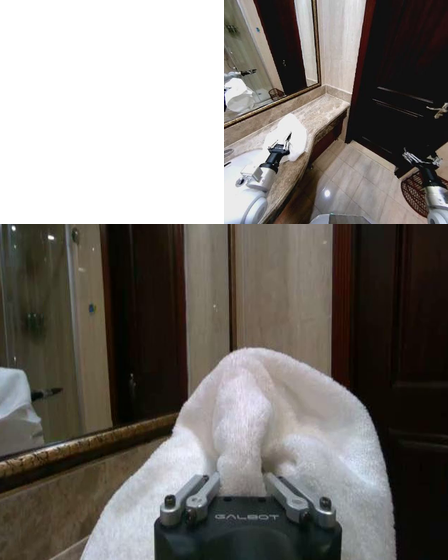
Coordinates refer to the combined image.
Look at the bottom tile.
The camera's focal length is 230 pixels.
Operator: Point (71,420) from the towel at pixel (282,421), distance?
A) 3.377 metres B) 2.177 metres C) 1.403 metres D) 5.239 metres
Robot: B) 2.177 metres
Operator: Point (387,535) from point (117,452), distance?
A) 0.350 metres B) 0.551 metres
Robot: B) 0.551 metres
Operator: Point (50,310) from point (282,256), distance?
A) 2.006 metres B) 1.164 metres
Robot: A) 2.006 metres
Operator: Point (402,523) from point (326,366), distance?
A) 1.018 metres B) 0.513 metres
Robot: B) 0.513 metres
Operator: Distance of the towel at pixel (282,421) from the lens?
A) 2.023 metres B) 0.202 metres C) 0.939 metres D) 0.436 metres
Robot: B) 0.202 metres
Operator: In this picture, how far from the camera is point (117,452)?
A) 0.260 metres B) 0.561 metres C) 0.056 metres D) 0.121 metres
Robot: B) 0.561 metres
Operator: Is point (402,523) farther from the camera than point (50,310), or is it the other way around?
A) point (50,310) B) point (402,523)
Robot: A) point (50,310)
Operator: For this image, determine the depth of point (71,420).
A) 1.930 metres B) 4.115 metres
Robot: A) 1.930 metres
